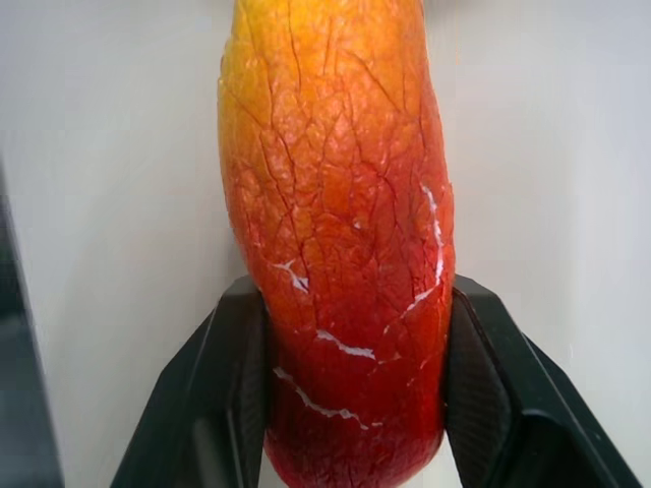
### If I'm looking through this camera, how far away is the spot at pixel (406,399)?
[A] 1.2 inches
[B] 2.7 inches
B

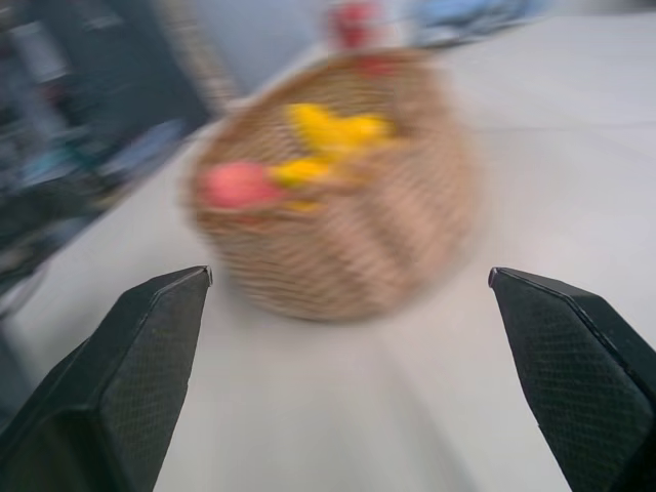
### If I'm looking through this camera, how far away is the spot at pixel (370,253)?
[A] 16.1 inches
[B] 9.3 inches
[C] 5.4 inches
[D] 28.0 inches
B

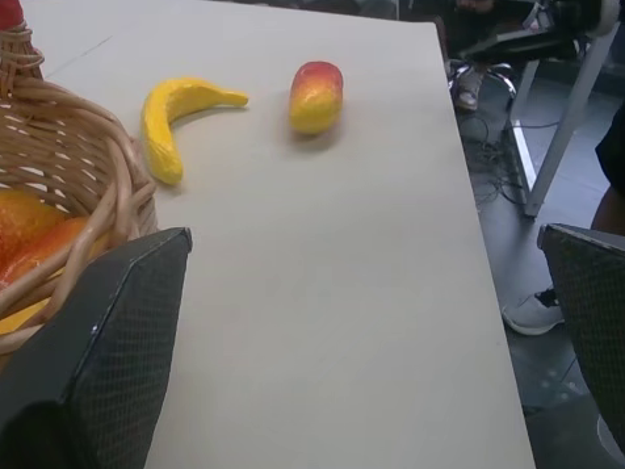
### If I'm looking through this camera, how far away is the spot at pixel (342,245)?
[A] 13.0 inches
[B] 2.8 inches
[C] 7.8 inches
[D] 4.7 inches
A

